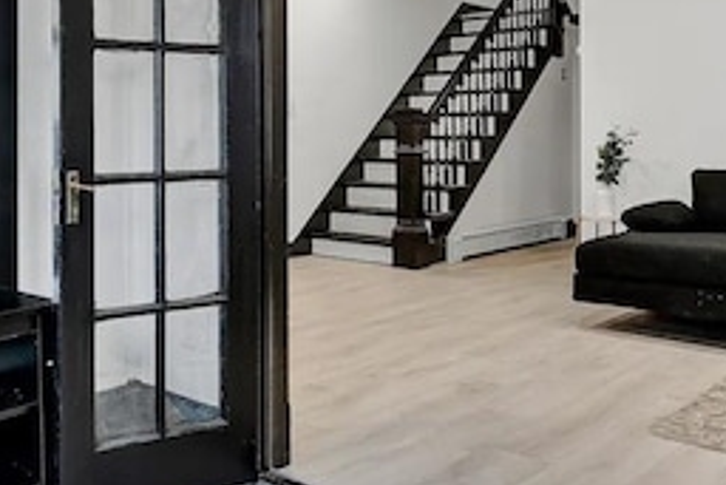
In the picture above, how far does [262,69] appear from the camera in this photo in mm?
2841

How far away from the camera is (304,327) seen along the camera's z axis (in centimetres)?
509

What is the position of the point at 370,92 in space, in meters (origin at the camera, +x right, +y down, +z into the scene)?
(0.04, -1.38, 8.36)

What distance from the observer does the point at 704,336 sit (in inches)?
209

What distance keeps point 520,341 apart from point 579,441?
1.43 meters

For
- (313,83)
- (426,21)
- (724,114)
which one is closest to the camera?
(724,114)

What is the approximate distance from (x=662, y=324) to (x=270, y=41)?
341 centimetres

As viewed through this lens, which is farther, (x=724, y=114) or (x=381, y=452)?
(x=724, y=114)

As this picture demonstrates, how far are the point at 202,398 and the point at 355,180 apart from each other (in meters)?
5.31

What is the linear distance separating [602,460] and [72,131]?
211 centimetres

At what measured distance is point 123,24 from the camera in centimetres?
260

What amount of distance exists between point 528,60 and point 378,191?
78.8 inches

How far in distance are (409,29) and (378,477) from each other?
638 cm

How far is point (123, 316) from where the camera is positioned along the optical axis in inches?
104

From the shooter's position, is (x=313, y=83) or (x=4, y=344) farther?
(x=313, y=83)

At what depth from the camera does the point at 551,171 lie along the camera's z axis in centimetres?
896

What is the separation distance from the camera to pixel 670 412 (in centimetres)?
396

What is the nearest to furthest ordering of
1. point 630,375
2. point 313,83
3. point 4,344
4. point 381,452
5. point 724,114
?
point 4,344 < point 381,452 < point 630,375 < point 724,114 < point 313,83

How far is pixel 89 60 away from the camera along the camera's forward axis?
2.43m

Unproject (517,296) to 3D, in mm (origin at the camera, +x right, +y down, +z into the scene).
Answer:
(925, 313, 6212)

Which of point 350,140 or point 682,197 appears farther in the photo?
point 350,140

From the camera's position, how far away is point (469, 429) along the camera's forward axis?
3596 mm

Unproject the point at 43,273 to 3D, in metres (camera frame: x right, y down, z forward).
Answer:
(-1.05, 0.11, 2.86)
